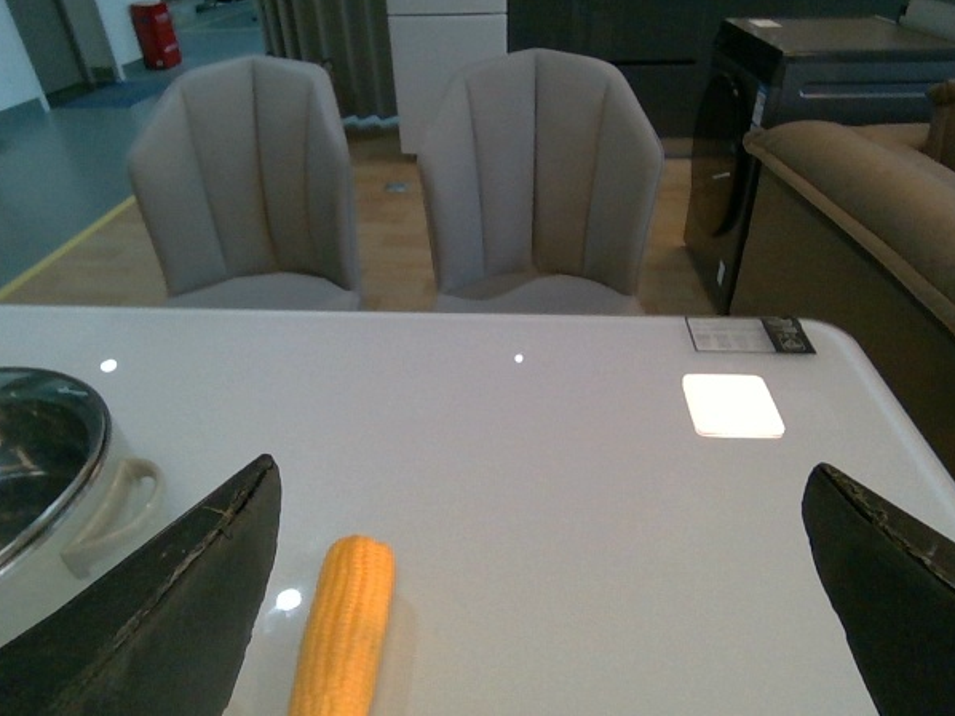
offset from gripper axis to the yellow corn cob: left 98 mm and down 278 mm
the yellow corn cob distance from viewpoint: 388 mm
